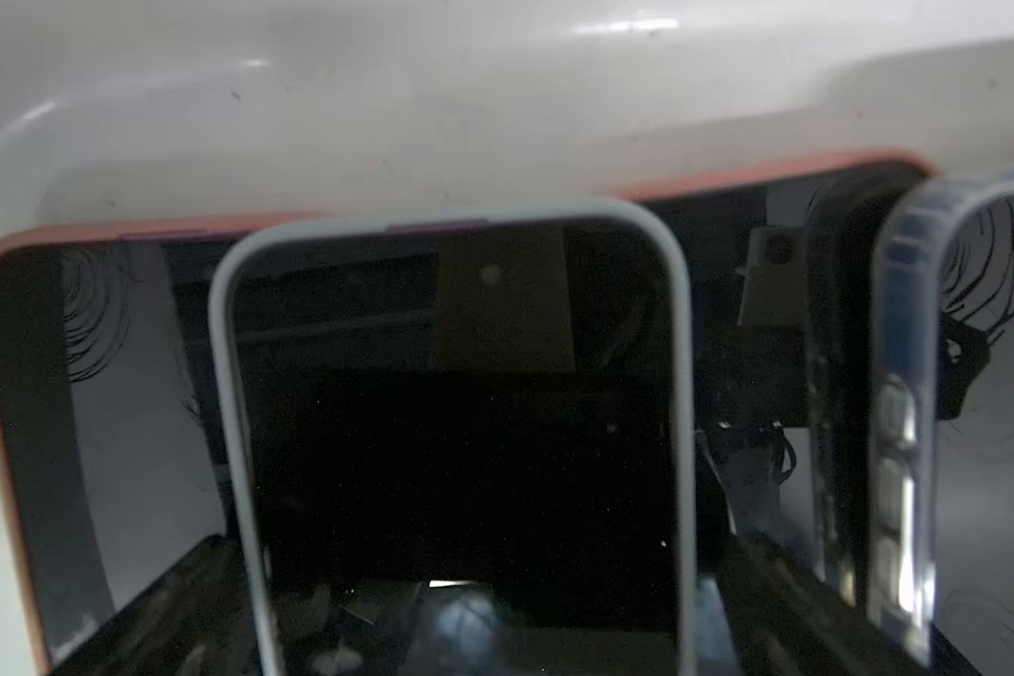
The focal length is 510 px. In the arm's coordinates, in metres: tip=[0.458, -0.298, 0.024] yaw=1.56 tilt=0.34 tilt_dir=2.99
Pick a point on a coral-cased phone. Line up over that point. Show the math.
Coral-cased phone: at (22, 435)
Going straight down, the gripper lands at: (481, 554)
Offset right in the picture ≈ -0.081 m
Offset up in the picture ≈ 0.023 m
Picture right, in the arm's axes = (cos(yaw), sin(yaw)) = (cos(1.56), sin(1.56)) = (0.011, 1.000)
Picture up, in the arm's axes = (-sin(yaw), cos(yaw)) = (-1.000, 0.011)
Move = offset right * picture right + offset up * picture up = -0.081 * (0.011, 1.000) + 0.023 * (-1.000, 0.011) = (-0.024, -0.081) m
Goal = tip + move = (0.458, -0.298) + (-0.024, -0.081) = (0.434, -0.379) m
Distance to move = sqrt((-0.024)^2 + (-0.081)^2) = 0.084 m
Lined up already (within 0.02 m)? 0.084 >= 0.02, so no
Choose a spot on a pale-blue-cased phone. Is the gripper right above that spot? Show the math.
Pale-blue-cased phone: at (460, 435)
Going straight down, the gripper lands at: (481, 554)
Offset right in the picture ≈ -0.003 m
Offset up in the picture ≈ 0.028 m
Picture right, in the arm's axes = (cos(yaw), sin(yaw)) = (cos(1.56), sin(1.56)) = (0.011, 1.000)
Picture up, in the arm's axes = (-sin(yaw), cos(yaw)) = (-1.000, 0.011)
Move = offset right * picture right + offset up * picture up = -0.003 * (0.011, 1.000) + 0.028 * (-1.000, 0.011) = (-0.028, -0.003) m
Goal = tip + move = (0.458, -0.298) + (-0.028, -0.003) = (0.430, -0.301) m
Distance to move = sqrt((-0.028)^2 + (-0.003)^2) = 0.028 m
Lined up (within 0.02 m)? 0.028 >= 0.02, so no
